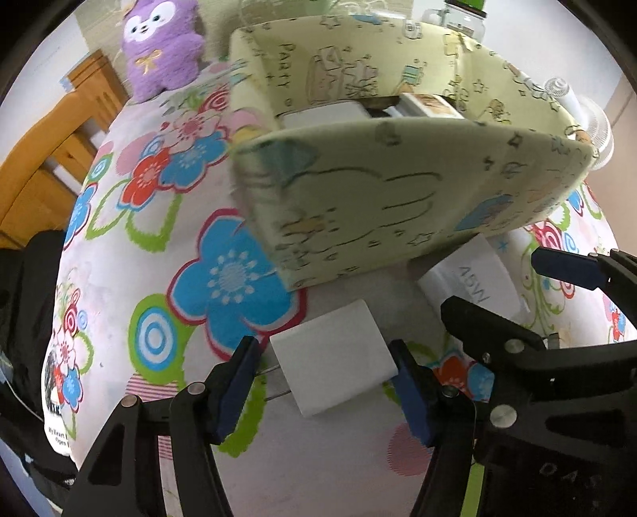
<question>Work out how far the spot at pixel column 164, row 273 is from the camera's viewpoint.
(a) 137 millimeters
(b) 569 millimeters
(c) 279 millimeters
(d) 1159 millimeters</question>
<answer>(a) 137 millimeters</answer>
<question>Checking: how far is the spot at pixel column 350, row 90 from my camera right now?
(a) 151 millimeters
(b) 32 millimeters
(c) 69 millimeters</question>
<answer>(a) 151 millimeters</answer>
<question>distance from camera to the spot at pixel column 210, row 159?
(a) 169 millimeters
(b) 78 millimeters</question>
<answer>(a) 169 millimeters</answer>
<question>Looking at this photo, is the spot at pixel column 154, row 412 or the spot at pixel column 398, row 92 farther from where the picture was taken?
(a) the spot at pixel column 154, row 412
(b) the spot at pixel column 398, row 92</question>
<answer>(b) the spot at pixel column 398, row 92</answer>
